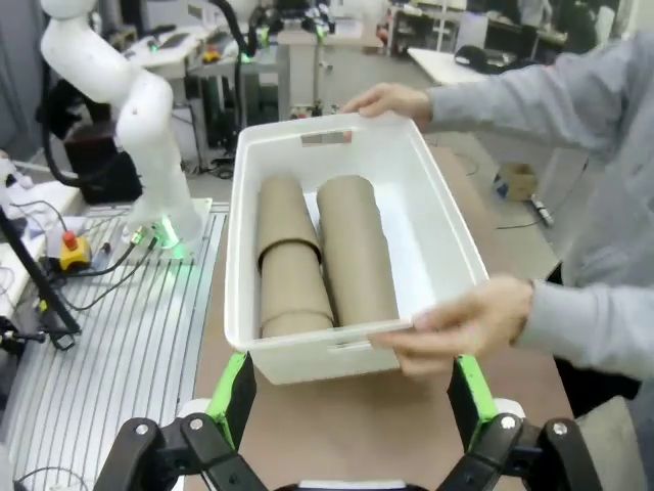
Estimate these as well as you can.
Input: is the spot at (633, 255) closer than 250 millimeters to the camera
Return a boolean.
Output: False
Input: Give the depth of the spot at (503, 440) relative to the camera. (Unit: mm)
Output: 82
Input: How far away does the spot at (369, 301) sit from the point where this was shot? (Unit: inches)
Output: 14.6
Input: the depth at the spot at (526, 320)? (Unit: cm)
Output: 30.0
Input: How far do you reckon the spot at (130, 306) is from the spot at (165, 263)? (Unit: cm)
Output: 14.6
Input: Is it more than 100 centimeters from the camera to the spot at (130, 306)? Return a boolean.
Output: False
